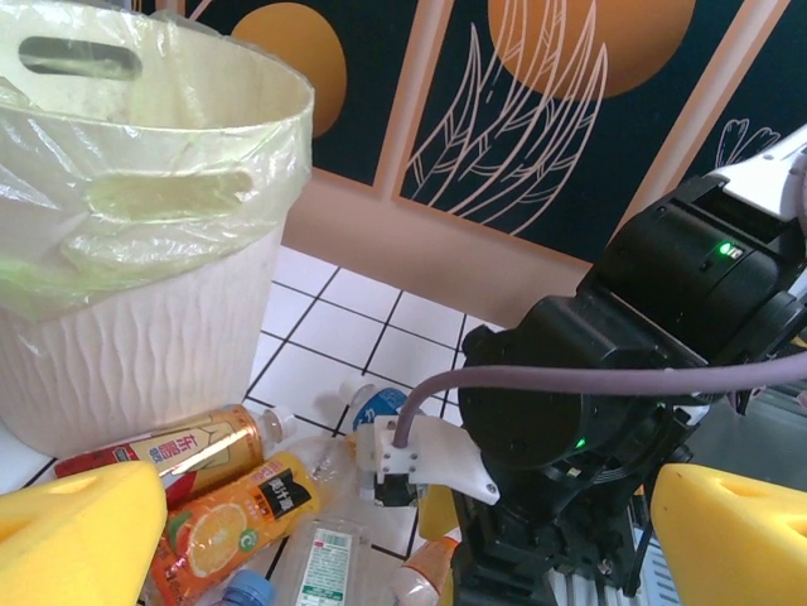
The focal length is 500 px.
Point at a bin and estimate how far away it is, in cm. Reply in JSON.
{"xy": [155, 138], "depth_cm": 25.2}
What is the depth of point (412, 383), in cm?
59.2
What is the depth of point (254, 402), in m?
0.507
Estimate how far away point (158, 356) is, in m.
0.351
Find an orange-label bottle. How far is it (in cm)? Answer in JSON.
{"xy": [222, 527], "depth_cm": 34.0}
